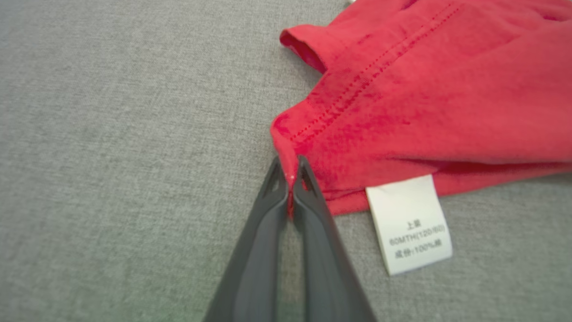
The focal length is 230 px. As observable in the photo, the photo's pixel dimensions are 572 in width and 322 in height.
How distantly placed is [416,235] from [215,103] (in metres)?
0.103

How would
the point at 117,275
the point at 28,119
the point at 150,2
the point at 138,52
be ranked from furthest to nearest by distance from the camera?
the point at 150,2 → the point at 138,52 → the point at 28,119 → the point at 117,275

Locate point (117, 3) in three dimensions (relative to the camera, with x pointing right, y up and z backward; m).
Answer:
(-0.120, 0.112, -0.154)

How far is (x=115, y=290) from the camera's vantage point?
7.8cm

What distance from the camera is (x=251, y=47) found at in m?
0.134

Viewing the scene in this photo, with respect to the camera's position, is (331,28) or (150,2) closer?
(331,28)

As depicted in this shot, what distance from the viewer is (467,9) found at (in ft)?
0.364

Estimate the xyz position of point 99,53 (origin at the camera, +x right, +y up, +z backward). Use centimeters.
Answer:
(-10.7, 6.1, -12.6)

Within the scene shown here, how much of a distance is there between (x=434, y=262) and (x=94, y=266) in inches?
4.85

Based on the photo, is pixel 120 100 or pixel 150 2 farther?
pixel 150 2

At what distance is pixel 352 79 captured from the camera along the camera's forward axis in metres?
0.102

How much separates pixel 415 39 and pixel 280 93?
0.069 m

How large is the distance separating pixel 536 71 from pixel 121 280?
0.597ft

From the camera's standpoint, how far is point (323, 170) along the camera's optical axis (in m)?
0.096

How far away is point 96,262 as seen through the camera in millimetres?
81

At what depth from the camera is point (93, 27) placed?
5.47 inches

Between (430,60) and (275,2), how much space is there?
0.385ft

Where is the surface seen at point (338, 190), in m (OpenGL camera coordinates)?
(0.021, -0.011, -0.094)

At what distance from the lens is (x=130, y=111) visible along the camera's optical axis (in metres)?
0.108

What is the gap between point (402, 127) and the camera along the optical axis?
95 mm

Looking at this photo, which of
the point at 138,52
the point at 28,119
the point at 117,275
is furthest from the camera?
the point at 138,52

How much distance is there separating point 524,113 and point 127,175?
0.536 feet

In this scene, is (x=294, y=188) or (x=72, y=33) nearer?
(x=294, y=188)
